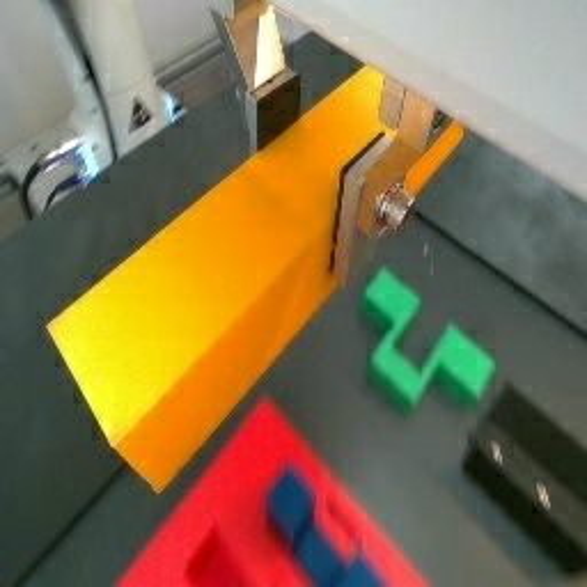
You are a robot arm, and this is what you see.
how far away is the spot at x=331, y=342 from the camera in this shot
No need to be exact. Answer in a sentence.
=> From the lens, the spot at x=331, y=342 is about 0.47 m away.
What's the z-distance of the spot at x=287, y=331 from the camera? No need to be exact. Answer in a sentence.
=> The z-distance from the camera to the spot at x=287, y=331 is 0.15 m.
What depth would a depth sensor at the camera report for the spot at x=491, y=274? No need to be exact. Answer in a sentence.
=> From where the picture was taken, the spot at x=491, y=274 is about 0.53 m away.
